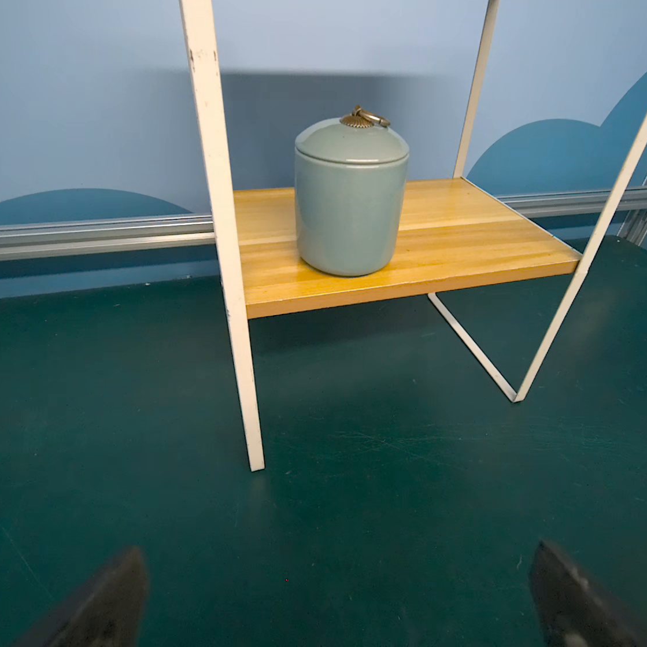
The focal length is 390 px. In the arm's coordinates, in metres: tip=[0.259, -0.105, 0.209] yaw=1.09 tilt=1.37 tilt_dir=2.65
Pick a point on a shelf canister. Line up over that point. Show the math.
Shelf canister: pixel (350, 199)
Where the gripper would land: below the picture
Offset right in the picture ≈ 0.008 m
Offset up in the picture ≈ 0.184 m
Picture right, in the arm's axes = (cos(yaw), sin(yaw)) = (cos(1.09), sin(1.09)) = (0.462, 0.887)
Picture up, in the arm's axes = (-sin(yaw), cos(yaw)) = (-0.887, 0.462)
Move = offset right × picture right + offset up × picture up = 0.008 × (0.462, 0.887) + 0.184 × (-0.887, 0.462) = (-0.160, 0.092) m
Target = tip + move = (0.259, -0.105) + (-0.160, 0.092) = (0.099, -0.013) m
Length of the move = √((-0.160)² + 0.092²) = 0.185 m
Already lined up (within 0.02 m)? 0.185 ≥ 0.02, so no
